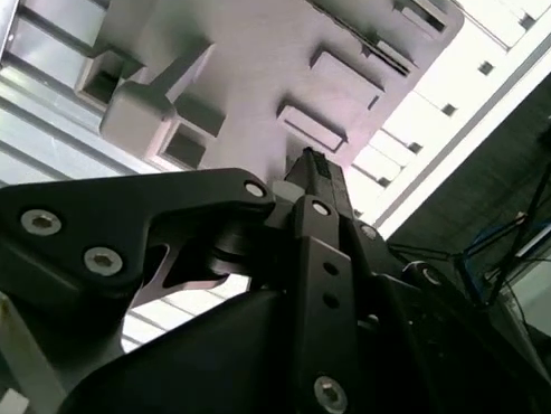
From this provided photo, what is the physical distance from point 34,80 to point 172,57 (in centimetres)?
11.7

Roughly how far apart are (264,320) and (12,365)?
0.045 meters

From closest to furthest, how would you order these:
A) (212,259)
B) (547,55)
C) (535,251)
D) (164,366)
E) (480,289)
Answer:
(164,366), (212,259), (547,55), (535,251), (480,289)

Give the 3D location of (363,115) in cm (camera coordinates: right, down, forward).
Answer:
(6.9, -7.1, 34.4)

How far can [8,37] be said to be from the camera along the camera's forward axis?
1.084 feet

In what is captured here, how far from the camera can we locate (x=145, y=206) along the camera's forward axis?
0.094 m

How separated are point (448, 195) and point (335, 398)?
1.301 metres

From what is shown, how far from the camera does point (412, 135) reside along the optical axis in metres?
0.359

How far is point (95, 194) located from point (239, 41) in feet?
0.850

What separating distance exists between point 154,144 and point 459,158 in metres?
0.259

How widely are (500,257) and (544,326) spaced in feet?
0.896

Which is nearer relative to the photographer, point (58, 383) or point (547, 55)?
point (58, 383)

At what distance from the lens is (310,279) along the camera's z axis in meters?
0.089

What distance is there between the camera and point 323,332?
0.253 ft

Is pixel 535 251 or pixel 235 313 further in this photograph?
pixel 535 251

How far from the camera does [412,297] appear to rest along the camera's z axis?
9.9 cm

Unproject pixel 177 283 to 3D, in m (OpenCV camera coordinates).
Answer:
(-0.024, 0.019, 0.109)

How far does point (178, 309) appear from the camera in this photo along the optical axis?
47.6 centimetres

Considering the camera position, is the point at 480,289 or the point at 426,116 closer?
the point at 426,116

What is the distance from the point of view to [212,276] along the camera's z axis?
0.378 ft

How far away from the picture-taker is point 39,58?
0.342 metres

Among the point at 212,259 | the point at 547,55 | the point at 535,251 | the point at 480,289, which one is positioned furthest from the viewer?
the point at 480,289

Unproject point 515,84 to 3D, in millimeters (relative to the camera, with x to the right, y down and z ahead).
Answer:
(183, -93, 331)
